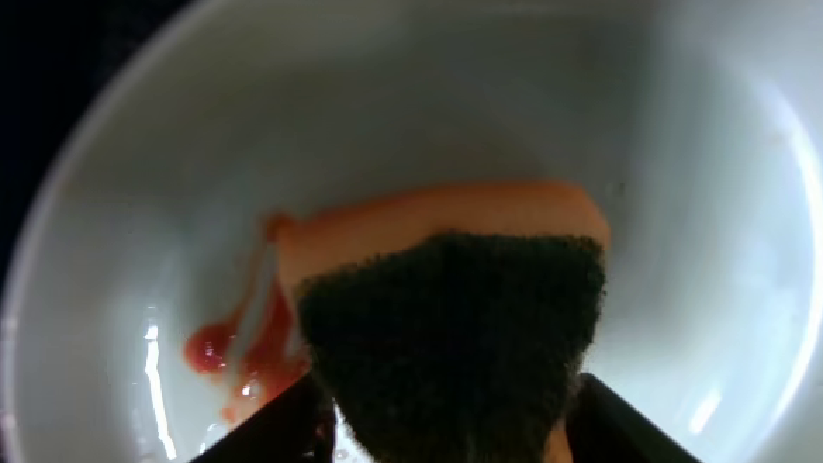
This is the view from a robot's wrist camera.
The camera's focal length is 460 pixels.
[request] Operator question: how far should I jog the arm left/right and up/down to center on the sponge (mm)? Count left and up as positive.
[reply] (-1, +30)
